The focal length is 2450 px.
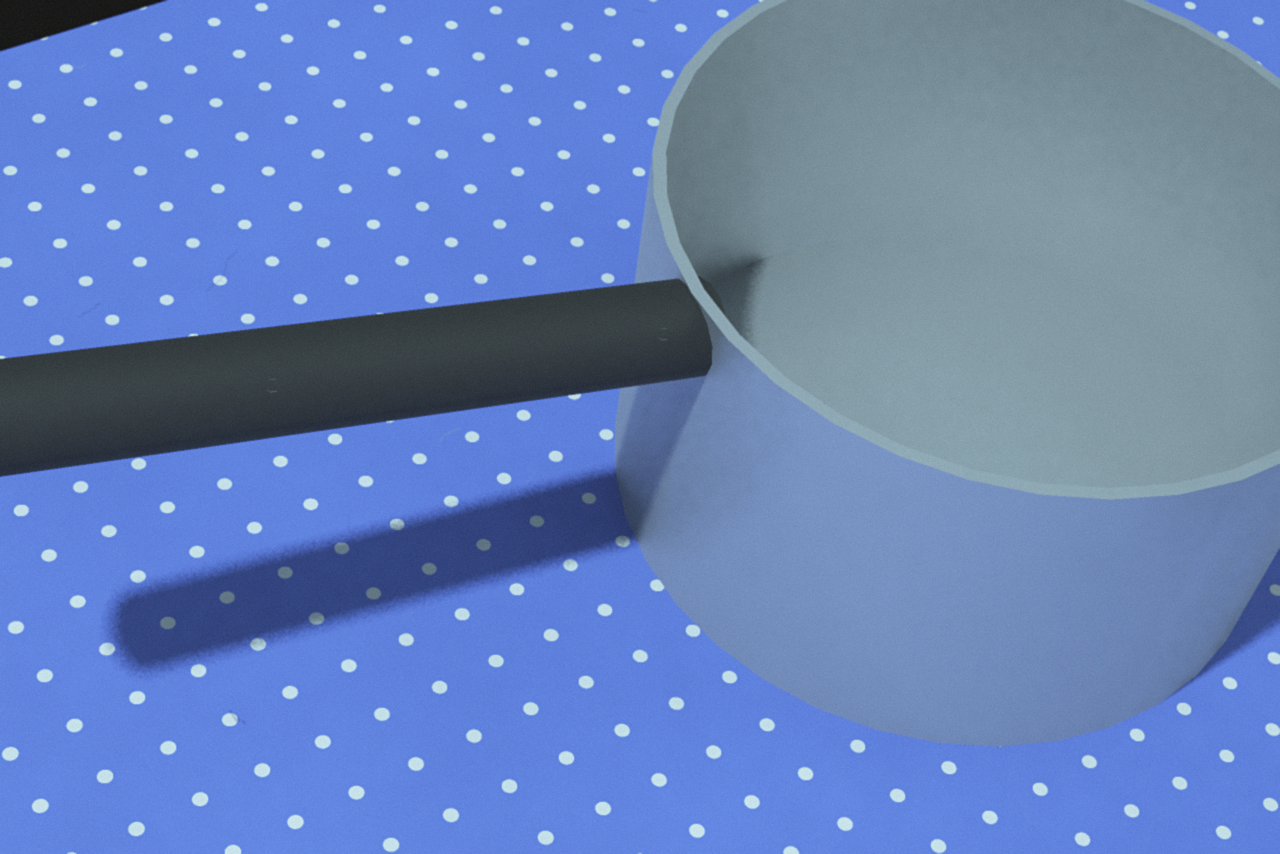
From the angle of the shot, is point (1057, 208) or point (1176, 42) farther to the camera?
point (1057, 208)

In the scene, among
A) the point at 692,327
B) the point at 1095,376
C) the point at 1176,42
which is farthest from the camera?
the point at 1095,376

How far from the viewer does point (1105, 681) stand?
1.820 ft

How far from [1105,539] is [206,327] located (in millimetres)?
241

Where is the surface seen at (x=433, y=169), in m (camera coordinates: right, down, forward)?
(-0.056, -0.070, 0.669)

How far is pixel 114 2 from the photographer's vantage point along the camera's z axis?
1079mm

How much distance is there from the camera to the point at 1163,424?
0.635 metres

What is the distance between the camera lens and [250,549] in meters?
0.578

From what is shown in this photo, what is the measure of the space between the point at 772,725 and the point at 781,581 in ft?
0.131

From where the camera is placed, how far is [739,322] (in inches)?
25.21

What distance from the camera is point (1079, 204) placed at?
64.7 centimetres

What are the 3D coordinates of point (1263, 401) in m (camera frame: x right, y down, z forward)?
(0.157, -0.006, 0.616)

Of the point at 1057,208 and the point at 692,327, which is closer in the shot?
the point at 692,327

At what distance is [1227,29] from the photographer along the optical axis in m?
0.752

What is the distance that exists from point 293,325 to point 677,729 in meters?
0.143

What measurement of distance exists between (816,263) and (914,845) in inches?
6.97

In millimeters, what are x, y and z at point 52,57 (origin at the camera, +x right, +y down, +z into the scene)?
(-163, -103, 679)

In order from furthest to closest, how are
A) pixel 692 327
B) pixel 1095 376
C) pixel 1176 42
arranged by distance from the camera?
pixel 1095 376
pixel 1176 42
pixel 692 327

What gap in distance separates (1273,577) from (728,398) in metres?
0.172

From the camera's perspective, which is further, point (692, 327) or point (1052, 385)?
point (1052, 385)

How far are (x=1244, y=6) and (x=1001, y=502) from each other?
1.059 feet

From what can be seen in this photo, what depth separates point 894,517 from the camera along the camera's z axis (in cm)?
51.0

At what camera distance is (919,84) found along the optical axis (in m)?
0.628
